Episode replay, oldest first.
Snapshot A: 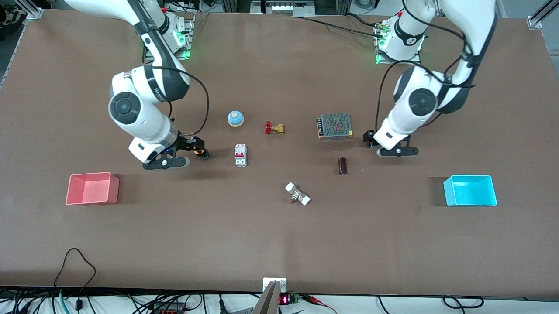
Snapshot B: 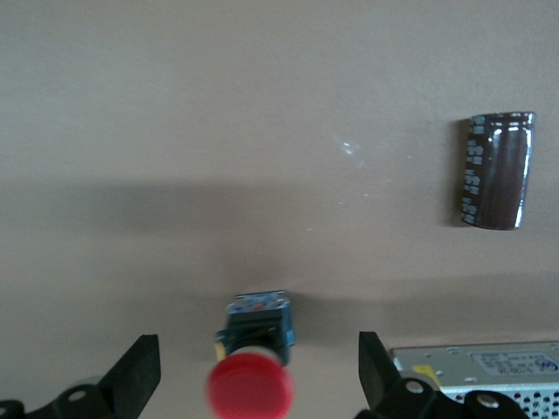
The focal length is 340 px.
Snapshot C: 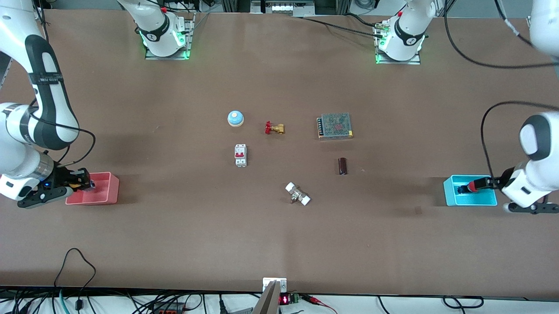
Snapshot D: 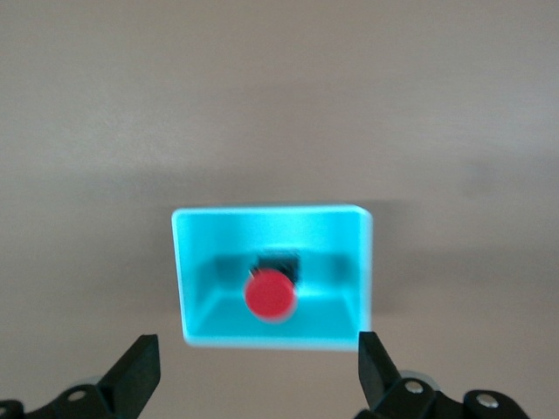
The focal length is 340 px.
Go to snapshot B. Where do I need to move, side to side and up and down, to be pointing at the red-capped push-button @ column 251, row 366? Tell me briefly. Correction is 0.1 in left and 0.0 in down.
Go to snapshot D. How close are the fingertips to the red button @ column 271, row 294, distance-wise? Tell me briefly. The red button @ column 271, row 294 is 3.2 in away.
